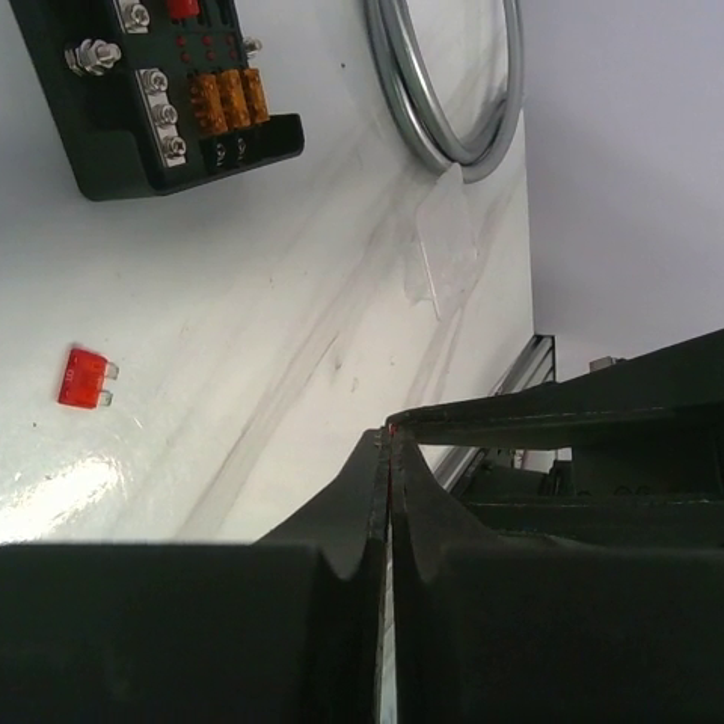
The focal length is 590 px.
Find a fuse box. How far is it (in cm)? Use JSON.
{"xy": [157, 97], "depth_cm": 19.1}
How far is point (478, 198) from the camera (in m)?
0.52
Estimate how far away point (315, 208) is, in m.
0.31
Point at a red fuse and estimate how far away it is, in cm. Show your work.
Position in the image: (86, 368)
Endpoints: (83, 406), (96, 355)
Span in pixels = √((96 − 83)² + (406 − 355)²) = 53 px
Real span ≈ 1.8 cm
Depth = focal length × real span ÷ span in pixels = 590 × 1.8 ÷ 53 = 20.0 cm
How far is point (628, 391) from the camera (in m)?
0.15
